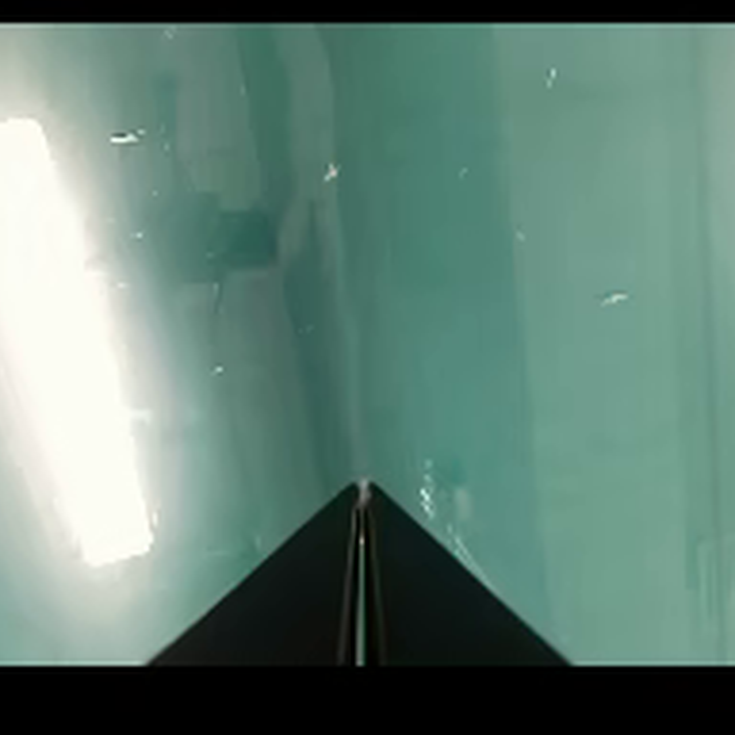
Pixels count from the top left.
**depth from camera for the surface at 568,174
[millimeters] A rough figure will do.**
~368 millimetres

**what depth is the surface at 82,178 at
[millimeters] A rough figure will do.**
~330 millimetres

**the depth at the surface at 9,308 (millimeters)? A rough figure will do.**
~338 millimetres

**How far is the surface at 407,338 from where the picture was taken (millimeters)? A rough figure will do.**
~376 millimetres

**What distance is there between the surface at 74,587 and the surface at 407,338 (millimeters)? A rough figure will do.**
~171 millimetres

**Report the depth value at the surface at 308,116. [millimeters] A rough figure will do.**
~340 millimetres

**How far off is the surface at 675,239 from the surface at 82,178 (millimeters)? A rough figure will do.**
~240 millimetres

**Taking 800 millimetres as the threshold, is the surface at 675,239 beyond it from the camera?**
no

